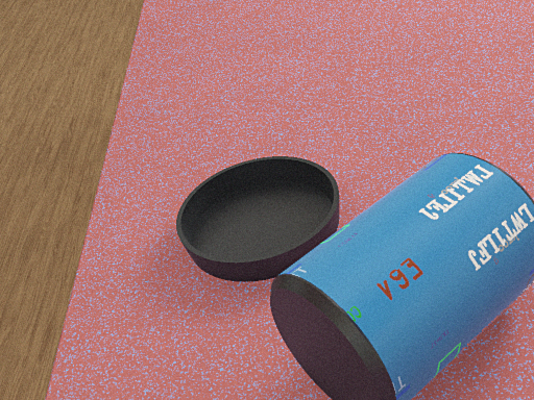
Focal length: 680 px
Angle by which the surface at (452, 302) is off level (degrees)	63 degrees
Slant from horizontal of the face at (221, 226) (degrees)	0 degrees
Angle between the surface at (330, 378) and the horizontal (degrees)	90 degrees
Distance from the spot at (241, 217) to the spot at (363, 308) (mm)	182 millimeters
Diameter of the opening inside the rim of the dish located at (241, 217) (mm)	94 millimeters
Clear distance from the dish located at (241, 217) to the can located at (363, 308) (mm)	43 millimeters
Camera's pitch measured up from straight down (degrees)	54 degrees
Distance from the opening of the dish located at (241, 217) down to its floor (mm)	16 millimeters
